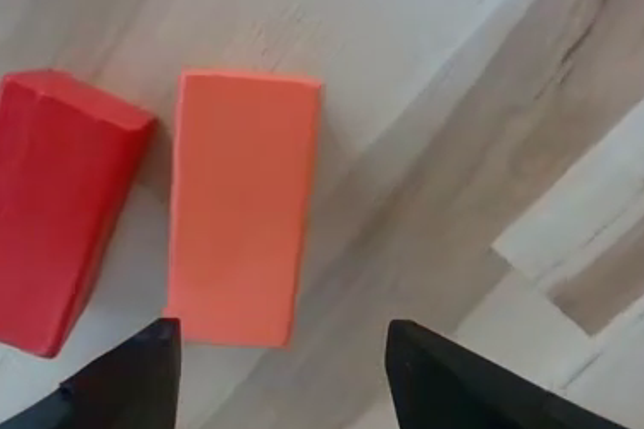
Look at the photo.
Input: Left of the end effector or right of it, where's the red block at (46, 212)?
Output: left
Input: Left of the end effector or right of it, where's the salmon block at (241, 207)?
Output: left
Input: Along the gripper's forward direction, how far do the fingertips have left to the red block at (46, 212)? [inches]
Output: 0.5
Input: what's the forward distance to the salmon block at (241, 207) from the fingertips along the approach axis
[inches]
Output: 0.6
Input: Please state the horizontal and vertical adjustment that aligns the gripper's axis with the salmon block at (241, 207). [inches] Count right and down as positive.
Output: -0.4, -0.9
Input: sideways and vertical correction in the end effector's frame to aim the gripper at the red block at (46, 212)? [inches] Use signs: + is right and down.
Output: -2.0, -0.9
